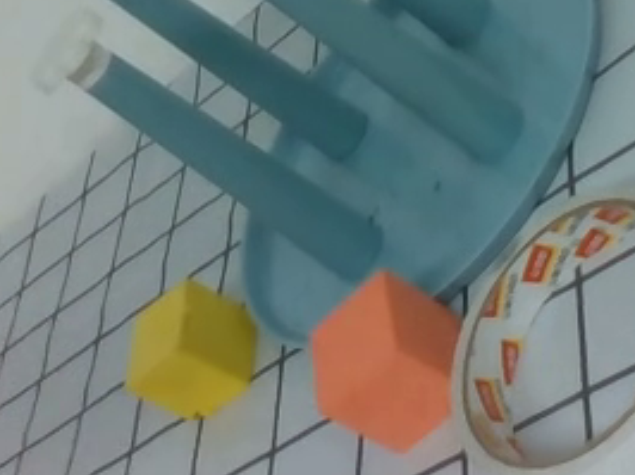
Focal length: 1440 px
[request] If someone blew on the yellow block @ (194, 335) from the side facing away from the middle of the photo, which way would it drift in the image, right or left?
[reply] right
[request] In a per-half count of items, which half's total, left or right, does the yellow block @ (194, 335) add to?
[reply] left
